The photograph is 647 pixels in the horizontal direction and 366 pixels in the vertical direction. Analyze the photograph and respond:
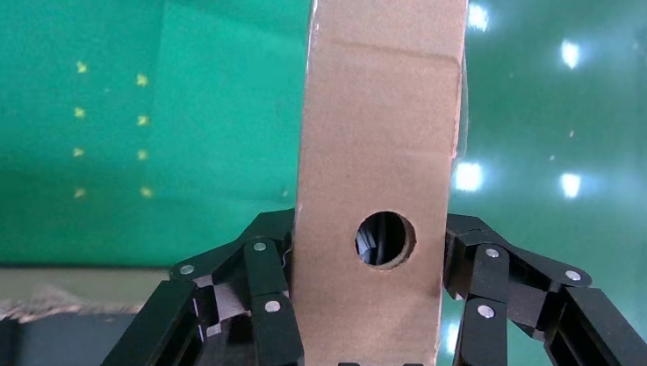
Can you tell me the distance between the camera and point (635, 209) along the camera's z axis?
2.806 feet

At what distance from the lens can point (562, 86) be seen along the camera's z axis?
2.593 feet

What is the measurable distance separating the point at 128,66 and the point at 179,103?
0.077 metres

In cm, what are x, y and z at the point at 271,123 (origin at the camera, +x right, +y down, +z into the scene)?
(-7.7, -9.0, 58.3)

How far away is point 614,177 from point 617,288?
25.1 cm

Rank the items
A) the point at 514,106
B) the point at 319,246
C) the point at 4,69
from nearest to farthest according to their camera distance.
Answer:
the point at 319,246
the point at 4,69
the point at 514,106

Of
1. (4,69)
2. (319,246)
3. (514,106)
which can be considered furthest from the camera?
(514,106)

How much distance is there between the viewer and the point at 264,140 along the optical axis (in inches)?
22.78

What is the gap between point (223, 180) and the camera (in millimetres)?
554

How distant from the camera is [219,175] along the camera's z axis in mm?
552

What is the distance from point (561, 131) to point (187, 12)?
0.743 m

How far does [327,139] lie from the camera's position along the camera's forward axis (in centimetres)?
12.1

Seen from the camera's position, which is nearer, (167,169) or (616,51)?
(167,169)

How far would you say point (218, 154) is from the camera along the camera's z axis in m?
0.554

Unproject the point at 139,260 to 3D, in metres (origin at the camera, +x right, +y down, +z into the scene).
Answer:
(-0.243, 0.102, 0.512)

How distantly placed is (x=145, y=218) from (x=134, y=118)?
5.27 inches

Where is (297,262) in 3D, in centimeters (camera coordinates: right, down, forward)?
(-0.8, 2.6, 12.2)

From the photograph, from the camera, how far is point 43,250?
1.564ft

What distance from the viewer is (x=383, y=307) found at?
0.404 ft

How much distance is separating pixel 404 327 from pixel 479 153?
652 mm

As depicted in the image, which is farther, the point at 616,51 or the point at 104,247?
the point at 616,51

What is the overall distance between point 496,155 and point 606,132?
329mm

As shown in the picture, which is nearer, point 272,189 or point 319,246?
point 319,246
